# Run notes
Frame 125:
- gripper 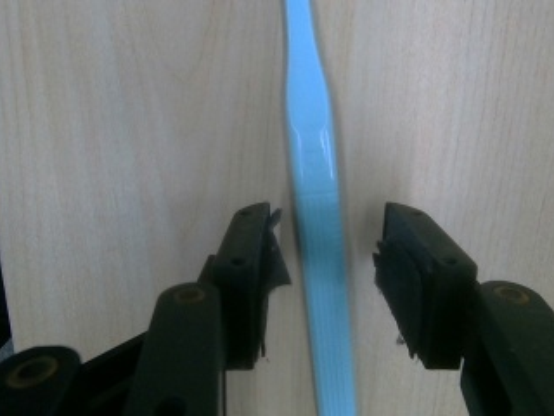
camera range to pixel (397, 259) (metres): 0.083
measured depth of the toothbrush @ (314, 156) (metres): 0.112
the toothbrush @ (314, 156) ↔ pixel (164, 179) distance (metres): 0.047
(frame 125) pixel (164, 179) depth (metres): 0.120
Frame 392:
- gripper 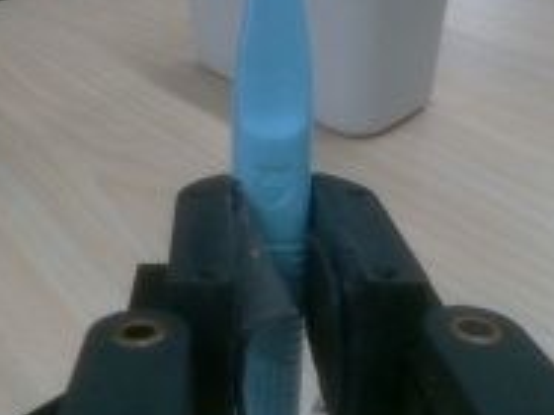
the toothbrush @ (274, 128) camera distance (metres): 0.081
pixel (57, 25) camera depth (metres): 0.456
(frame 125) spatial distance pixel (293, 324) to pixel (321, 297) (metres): 0.017
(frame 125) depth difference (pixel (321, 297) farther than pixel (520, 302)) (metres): 0.062
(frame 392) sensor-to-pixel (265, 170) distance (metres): 0.082
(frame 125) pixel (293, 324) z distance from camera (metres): 0.133
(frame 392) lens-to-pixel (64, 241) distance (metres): 0.273
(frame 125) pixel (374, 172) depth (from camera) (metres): 0.115
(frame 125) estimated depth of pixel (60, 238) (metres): 0.129
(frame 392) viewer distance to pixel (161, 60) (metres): 0.407
